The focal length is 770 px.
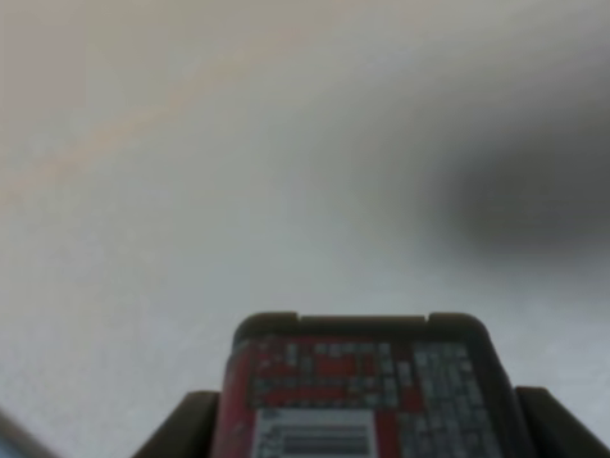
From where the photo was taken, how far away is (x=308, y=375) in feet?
0.336

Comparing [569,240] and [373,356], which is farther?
[569,240]

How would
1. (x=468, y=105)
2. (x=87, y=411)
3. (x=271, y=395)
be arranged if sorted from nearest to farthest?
(x=271, y=395) → (x=468, y=105) → (x=87, y=411)

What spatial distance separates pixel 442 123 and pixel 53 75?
0.106 meters

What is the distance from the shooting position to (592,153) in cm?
21.6

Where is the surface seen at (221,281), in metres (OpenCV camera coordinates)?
(-0.025, 0.016, 0.232)

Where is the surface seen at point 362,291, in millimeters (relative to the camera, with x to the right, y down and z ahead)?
(17, 19, 231)

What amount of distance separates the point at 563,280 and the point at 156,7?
137 mm

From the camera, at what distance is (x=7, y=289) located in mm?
235

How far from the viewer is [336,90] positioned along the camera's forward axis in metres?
0.213

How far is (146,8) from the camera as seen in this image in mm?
208

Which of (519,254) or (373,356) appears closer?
(373,356)

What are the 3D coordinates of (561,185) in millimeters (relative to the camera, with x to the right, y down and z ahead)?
(73, -12, 219)

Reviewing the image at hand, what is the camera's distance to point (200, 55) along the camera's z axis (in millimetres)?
211

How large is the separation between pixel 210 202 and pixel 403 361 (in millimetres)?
128

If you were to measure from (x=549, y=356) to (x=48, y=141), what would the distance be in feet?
0.524

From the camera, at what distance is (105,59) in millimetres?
213

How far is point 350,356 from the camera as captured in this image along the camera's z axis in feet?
0.348

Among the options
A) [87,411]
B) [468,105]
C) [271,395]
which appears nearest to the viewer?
[271,395]

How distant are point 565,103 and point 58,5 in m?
0.137

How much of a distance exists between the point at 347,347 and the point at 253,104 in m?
0.120

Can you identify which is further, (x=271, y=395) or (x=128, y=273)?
(x=128, y=273)

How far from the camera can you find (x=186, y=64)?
21.2cm
